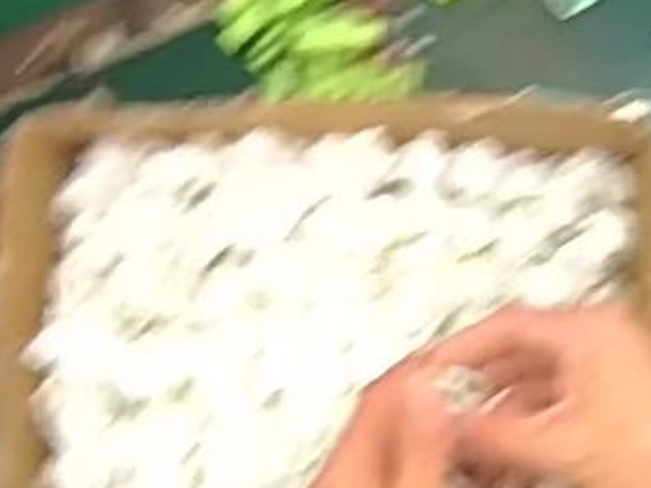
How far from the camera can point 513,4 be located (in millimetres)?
795

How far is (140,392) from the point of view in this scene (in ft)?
2.324

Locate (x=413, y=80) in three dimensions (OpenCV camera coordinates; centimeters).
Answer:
(5.6, -10.2, 77.8)

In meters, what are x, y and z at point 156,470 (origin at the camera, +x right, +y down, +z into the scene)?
(-0.091, 0.125, 0.710)

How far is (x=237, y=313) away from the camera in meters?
0.720

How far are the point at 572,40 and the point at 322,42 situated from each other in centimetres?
16.1

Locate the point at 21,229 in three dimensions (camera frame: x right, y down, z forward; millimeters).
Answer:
(-158, -7, 700)

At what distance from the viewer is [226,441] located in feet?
2.301

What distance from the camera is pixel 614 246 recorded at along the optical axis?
0.736 m

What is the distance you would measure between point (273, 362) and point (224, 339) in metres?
0.030

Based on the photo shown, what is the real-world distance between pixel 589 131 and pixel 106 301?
29.2 cm

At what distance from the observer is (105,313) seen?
73.3cm

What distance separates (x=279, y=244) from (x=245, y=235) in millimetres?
23

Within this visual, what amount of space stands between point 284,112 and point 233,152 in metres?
0.038

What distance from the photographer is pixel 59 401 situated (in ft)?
2.386

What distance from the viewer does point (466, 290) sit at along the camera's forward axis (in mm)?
727

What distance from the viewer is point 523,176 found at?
751 mm
